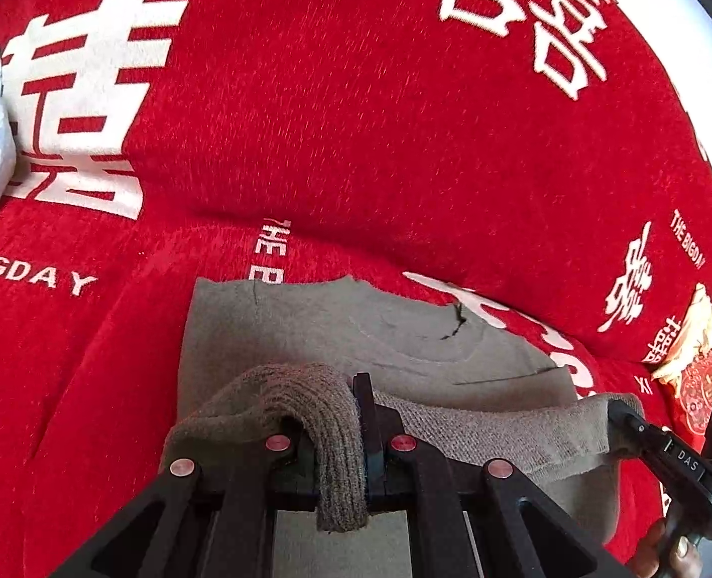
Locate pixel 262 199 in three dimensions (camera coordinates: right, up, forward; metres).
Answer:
(-0.095, 0.093, 0.302)

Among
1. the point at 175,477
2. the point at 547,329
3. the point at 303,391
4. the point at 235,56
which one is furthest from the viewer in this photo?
the point at 547,329

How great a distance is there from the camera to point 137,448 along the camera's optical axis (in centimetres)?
15.5

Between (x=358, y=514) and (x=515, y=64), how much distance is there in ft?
1.319

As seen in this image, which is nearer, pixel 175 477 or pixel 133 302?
pixel 175 477

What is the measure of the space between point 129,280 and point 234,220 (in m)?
0.136

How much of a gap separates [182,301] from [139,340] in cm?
5.7

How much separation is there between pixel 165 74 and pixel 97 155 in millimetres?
123

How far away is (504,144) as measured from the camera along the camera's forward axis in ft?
0.972

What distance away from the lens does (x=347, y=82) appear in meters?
0.255

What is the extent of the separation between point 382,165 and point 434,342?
0.193m

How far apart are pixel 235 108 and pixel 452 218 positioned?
0.847 ft

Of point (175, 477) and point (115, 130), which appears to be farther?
point (115, 130)

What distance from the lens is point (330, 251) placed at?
0.354m

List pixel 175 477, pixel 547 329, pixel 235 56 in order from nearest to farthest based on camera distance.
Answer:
1. pixel 175 477
2. pixel 235 56
3. pixel 547 329

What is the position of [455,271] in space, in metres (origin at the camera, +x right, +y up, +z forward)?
(0.127, 0.023, 0.384)

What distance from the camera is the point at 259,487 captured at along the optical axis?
0.196ft

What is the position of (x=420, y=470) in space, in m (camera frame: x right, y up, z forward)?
(0.017, -0.046, 0.069)

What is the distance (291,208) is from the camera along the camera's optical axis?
1.023 feet

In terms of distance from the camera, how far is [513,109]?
0.277 m

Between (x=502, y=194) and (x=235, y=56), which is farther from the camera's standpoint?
(x=502, y=194)

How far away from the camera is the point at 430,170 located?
0.988 feet

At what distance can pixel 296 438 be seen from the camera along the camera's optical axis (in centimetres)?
8.5
